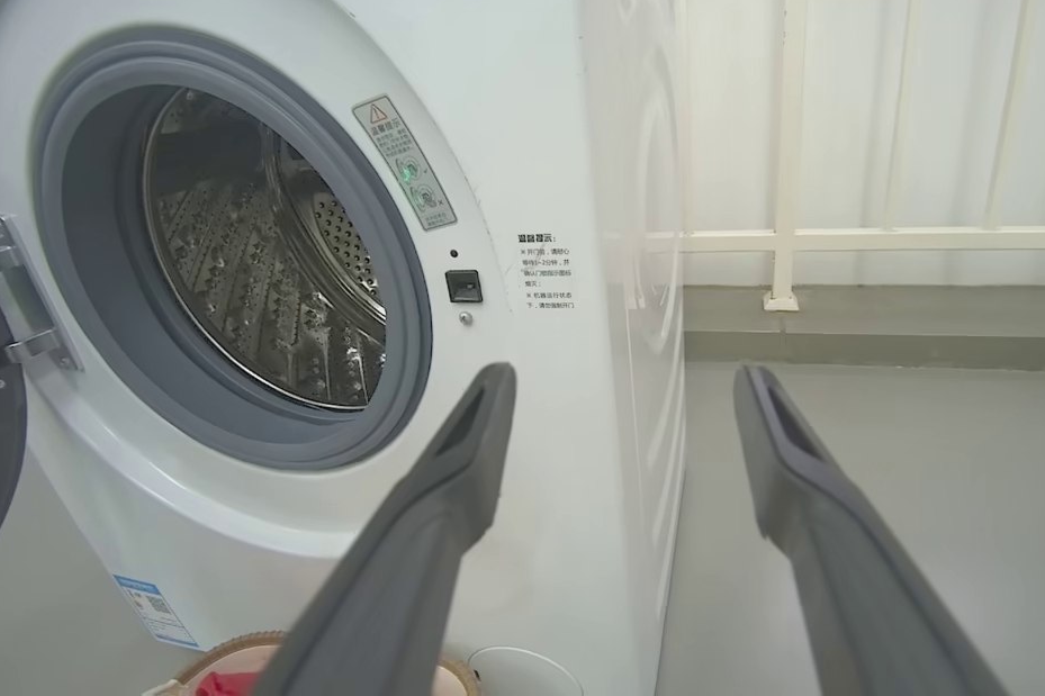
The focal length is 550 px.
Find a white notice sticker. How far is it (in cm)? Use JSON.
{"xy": [544, 255], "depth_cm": 30.7}
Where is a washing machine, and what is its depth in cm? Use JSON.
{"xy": [285, 115], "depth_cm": 31.9}
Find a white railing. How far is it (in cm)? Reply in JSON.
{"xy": [784, 238], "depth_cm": 115.7}
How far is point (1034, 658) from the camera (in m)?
0.55
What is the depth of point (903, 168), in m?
1.10
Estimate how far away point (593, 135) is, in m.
0.28
